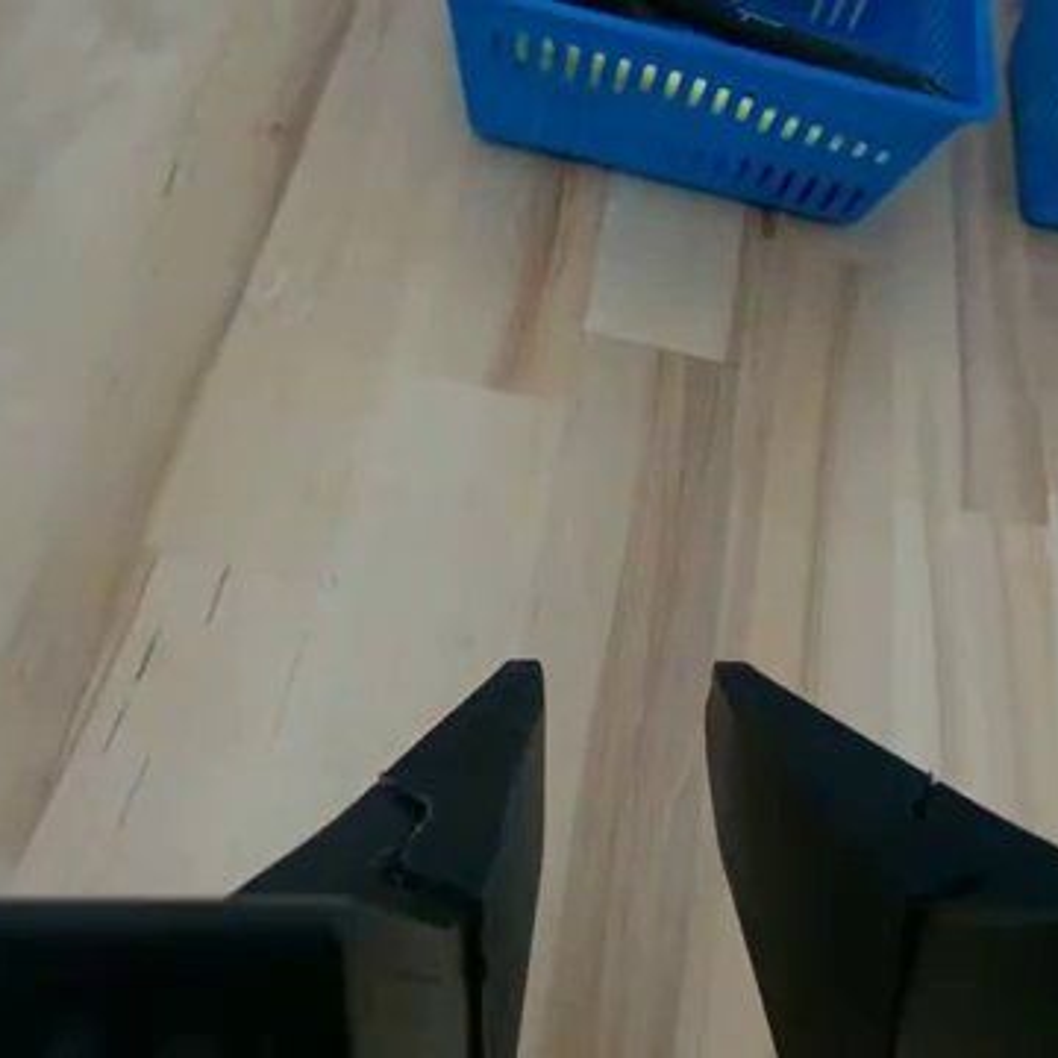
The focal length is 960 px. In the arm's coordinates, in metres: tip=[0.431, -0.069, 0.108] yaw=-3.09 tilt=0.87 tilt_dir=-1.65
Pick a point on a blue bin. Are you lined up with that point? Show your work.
Blue bin: at (606, 89)
Where the gripper would land, going straight down: (514, 867)
Gap right in the image ~ 0.017 m
Gap up in the image ~ 0.200 m
Image right, in the arm's axes = (cos(yaw), sin(yaw)) = (cos(-3.09), sin(-3.09)) = (-0.999, -0.052)
Image up, in the arm's axes = (-sin(yaw), cos(yaw)) = (0.052, -0.999)
Move = gap right * image right + gap up * image up = 0.017 * (-0.999, -0.052) + 0.200 * (0.052, -0.999) = (-0.007, -0.201) m
Goal = tip + move = (0.431, -0.069) + (-0.007, -0.201) = (0.424, -0.270) m
Length of the move = sqrt((-0.007)**2 + (-0.201)**2) = 0.201 m
Lined up (within 0.02 m)? 0.201 >= 0.02, so no
